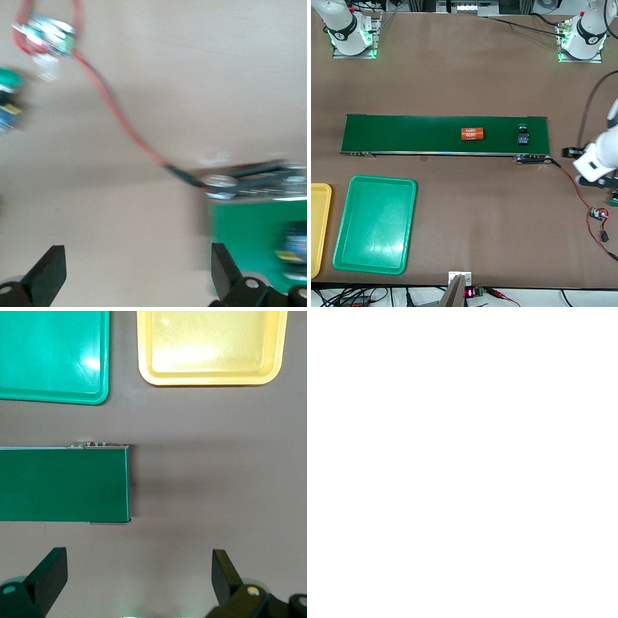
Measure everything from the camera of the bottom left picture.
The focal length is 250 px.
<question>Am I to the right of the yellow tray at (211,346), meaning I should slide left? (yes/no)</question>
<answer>No</answer>
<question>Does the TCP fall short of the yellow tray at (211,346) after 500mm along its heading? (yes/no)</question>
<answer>No</answer>
